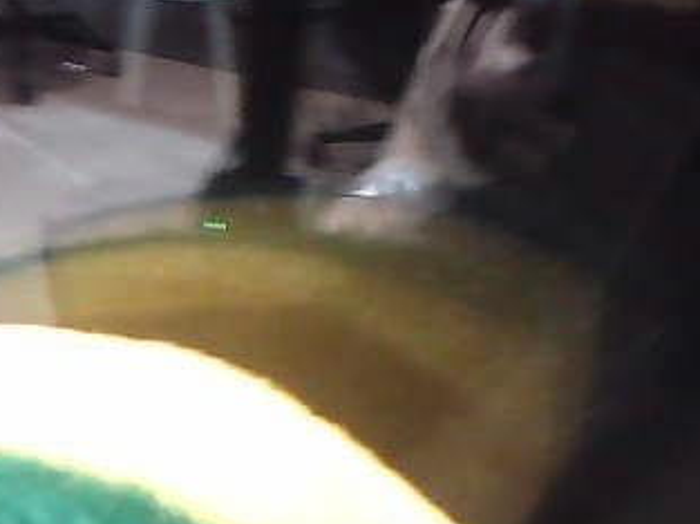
Question: is the spot at pixel (611,496) further away than 130 cm from cam
Answer: no

Question: Judging from the image, how far is the spot at pixel (665,377) from the spot at pixel (611,496)?
Answer: approx. 15.0 cm

Question: Along the viewing direction, how far away is the spot at pixel (665,377)?
Answer: approx. 87.3 cm

Question: How far does the spot at pixel (672,487) sit from the spot at pixel (256,7)?
Answer: approx. 48.4 cm

Question: how about the spot at pixel (672,487), is it farther than 200 cm from the camera
Answer: no

